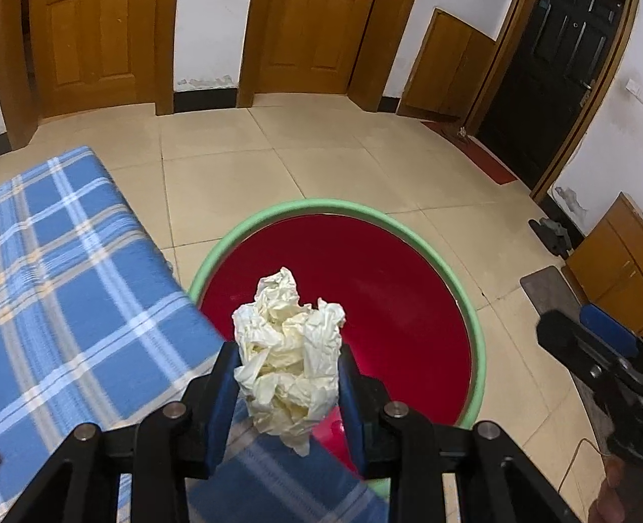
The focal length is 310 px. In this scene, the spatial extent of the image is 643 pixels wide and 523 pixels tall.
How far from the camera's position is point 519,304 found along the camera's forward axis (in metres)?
1.099

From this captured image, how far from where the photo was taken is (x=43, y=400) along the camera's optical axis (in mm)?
107

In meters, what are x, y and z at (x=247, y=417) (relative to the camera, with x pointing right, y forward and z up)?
(-0.037, 0.141, -0.079)

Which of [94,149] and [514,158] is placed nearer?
[94,149]

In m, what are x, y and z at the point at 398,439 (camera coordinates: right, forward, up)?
(0.019, 0.065, -0.042)

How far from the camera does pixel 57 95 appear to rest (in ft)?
3.664

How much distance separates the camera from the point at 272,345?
0.102 metres

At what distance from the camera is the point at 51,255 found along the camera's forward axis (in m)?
0.164

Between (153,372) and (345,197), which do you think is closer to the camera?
(153,372)

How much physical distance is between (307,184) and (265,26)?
37.02 inches

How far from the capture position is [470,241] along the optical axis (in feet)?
4.200

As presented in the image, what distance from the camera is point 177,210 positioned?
0.973 m

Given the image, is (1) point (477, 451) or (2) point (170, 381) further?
(2) point (170, 381)

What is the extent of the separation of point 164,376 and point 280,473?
79mm

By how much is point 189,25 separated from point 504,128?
2377mm

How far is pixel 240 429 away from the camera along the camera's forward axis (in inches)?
5.36

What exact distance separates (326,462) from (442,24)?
7.715 feet

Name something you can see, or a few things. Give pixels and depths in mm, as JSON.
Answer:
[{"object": "crumpled paper wad", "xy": [290, 356], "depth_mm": 103}, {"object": "checked tablecloth", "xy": [43, 267], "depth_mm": 156}]
